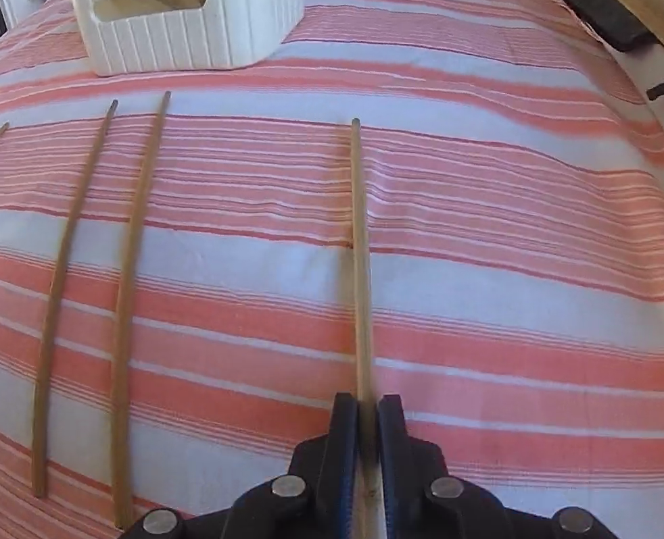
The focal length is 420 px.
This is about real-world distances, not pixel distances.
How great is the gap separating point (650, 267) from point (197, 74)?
0.954 ft

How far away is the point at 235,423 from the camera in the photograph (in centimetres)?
12.4

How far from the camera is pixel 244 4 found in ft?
0.72

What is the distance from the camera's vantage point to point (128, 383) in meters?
0.13

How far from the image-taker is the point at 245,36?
9.36 inches

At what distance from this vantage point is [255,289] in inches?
6.03

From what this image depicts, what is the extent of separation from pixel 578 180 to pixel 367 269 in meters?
0.13

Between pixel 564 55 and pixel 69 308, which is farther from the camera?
pixel 564 55

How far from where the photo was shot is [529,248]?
0.531 ft

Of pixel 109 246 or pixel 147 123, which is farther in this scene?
pixel 147 123

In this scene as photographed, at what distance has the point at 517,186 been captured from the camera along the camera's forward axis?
183 mm

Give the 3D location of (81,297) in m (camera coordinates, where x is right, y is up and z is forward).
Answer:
(-0.106, -0.010, 0.152)

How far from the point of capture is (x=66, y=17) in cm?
40.1

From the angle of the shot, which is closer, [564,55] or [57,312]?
[57,312]

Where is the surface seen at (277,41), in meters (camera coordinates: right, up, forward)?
(-0.042, 0.166, 0.268)

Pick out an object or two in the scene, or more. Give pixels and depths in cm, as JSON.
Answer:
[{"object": "lighter chopstick", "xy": [360, 247], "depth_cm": 16.3}]

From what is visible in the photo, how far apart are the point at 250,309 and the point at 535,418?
0.11 metres

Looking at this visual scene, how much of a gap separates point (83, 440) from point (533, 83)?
12.43 inches
